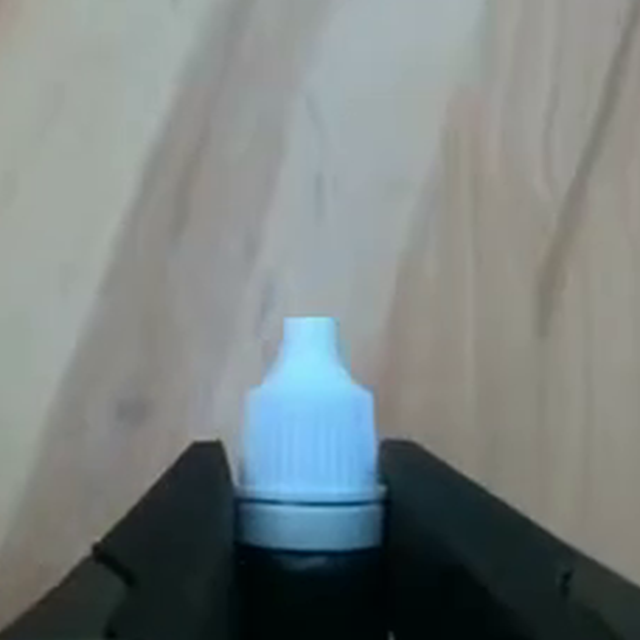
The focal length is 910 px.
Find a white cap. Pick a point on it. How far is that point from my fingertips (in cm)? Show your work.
Where the fingertips would meet: pixel (307, 473), depth: about 11.0 cm
White cap: pixel (307, 428), depth: about 9.3 cm
Forward = object depth - fingertip depth = 9.3 - 11.0 = -1.7 cm
Right of the fingertips: about -0.2 cm
Down from the fingertips: about -0.7 cm
Straight-line distance = sqrt(forward^2 + right^2 + down^2) = sqrt((-1.7)^2 + (-0.2)^2 + (-0.7)^2) = 1.8 cm
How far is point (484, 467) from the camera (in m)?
0.144
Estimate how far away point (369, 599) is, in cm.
9.1
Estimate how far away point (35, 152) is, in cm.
15.9
